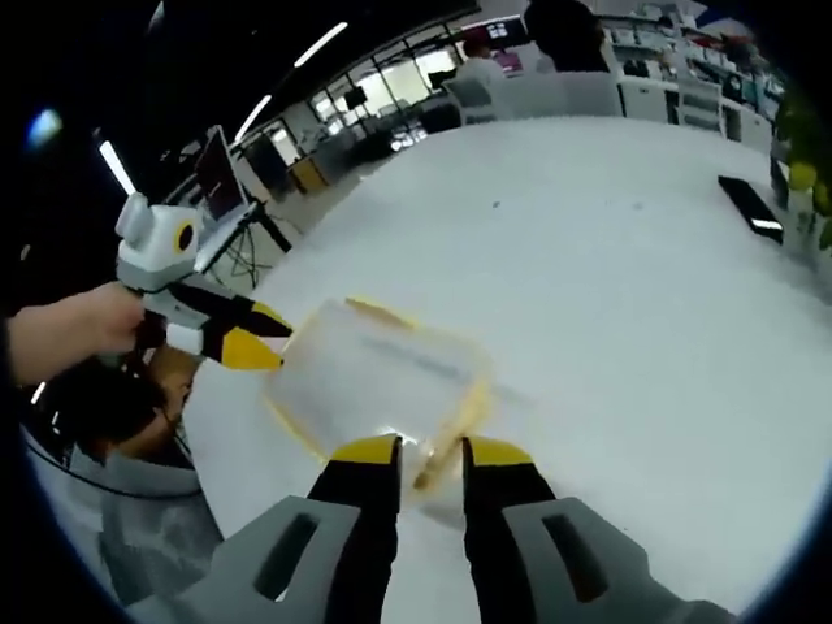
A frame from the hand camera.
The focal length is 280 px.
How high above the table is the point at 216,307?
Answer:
13.8 cm
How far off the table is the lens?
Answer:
19.8 cm
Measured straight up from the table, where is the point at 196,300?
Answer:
15.6 cm
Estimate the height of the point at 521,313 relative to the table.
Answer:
0.0 cm
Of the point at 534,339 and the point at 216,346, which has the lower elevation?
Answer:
the point at 534,339
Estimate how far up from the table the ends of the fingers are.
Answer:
7.1 cm
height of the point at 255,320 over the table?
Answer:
10.4 cm
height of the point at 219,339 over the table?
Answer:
13.3 cm
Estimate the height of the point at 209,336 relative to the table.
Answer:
14.0 cm
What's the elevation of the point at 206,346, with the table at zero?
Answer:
13.8 cm
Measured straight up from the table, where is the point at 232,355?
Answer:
12.0 cm
